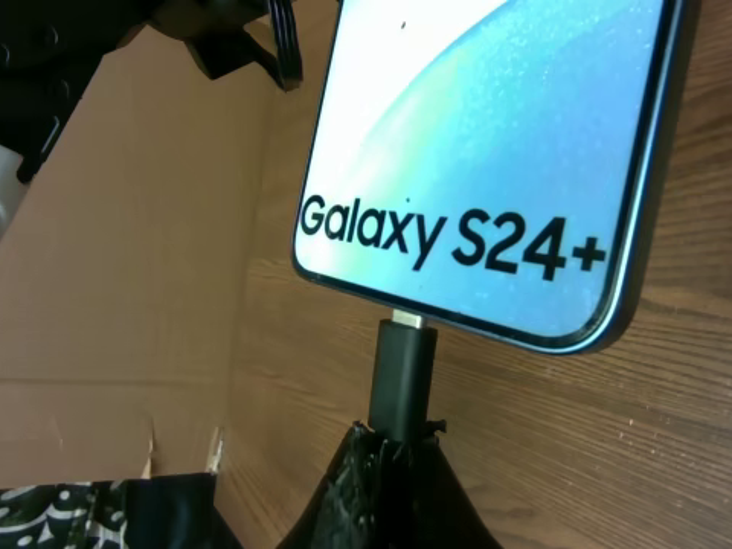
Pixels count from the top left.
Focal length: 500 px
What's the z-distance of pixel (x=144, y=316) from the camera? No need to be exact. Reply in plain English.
From the viewpoint of this photo, pixel (x=144, y=316) is 81cm away.

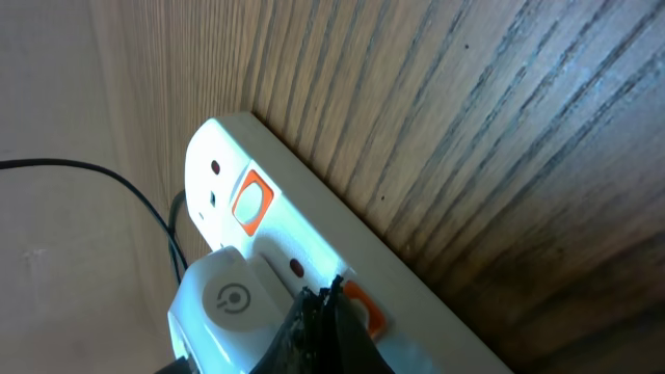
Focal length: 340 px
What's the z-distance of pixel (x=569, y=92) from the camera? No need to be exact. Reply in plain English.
From the viewpoint of this photo, pixel (x=569, y=92) is 6cm away.

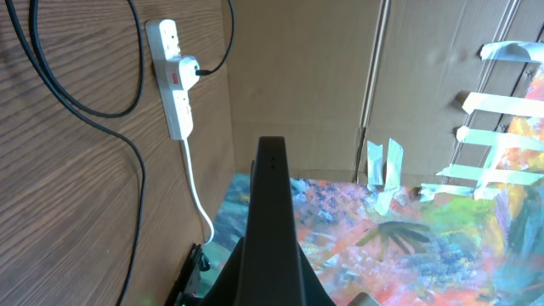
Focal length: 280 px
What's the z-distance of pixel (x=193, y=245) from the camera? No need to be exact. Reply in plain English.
From the viewpoint of this photo, pixel (x=193, y=245) is 66cm away.

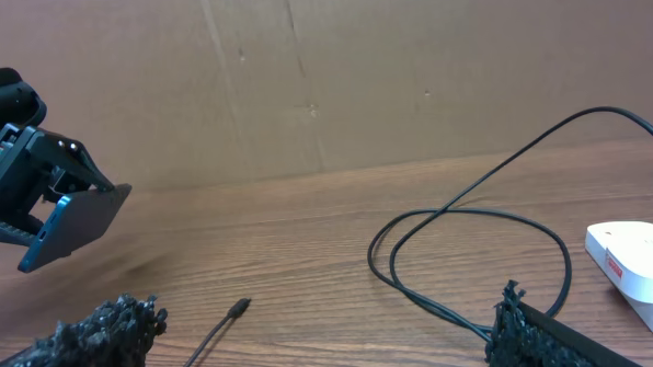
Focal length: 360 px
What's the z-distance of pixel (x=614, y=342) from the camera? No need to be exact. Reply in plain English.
From the viewpoint of this photo, pixel (x=614, y=342) is 26cm away.

